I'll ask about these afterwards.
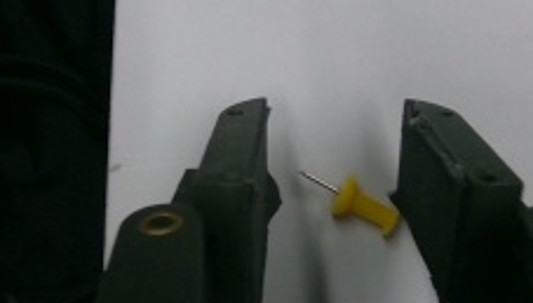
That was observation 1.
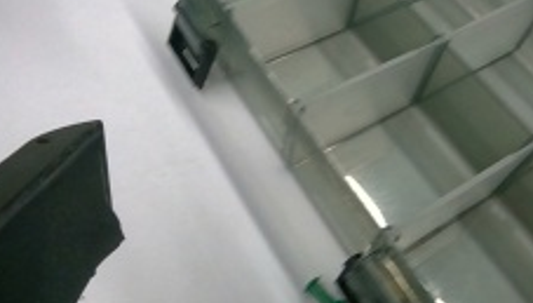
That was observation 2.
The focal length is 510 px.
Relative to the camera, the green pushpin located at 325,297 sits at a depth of 0.170 meters.
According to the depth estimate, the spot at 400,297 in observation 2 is 0.140 meters from the camera.
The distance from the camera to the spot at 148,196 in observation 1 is 0.117 meters.
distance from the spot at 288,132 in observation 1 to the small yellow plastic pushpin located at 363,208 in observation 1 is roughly 0.024 meters
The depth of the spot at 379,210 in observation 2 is 0.189 meters.
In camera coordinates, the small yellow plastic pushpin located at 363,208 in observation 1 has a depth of 0.111 meters.
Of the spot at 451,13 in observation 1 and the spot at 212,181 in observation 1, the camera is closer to the spot at 212,181 in observation 1.
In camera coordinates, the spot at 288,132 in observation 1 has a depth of 0.118 meters.
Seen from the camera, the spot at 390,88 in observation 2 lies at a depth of 0.185 meters.
